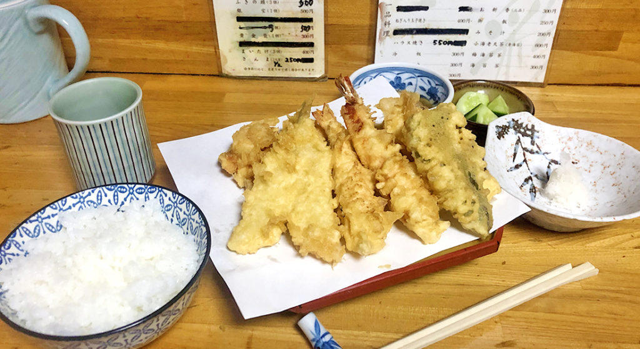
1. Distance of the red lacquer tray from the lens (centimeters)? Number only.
39.0
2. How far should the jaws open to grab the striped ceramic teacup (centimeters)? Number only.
6.4
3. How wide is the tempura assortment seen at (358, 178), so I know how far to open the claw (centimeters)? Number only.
17.0
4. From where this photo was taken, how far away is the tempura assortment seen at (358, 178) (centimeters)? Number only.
42.0
